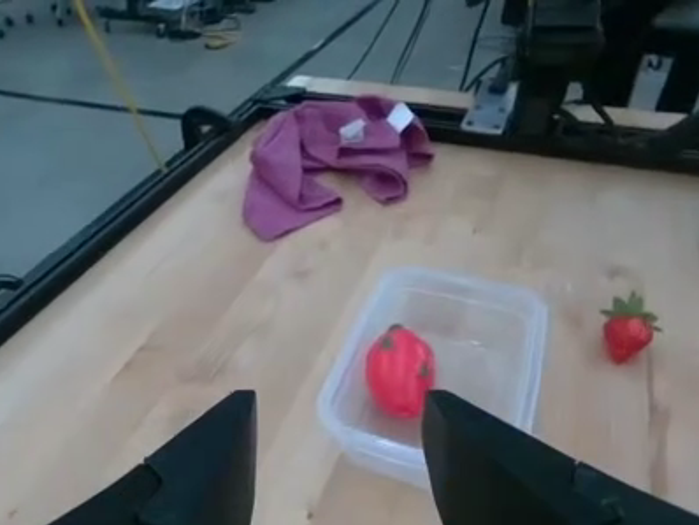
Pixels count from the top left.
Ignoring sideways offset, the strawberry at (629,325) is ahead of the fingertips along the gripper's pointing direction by twenty-nine centimetres.
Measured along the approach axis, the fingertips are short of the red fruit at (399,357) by twenty-five centimetres.
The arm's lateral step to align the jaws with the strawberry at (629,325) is twenty-three centimetres to the right.
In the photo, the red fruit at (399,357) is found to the right of the gripper.
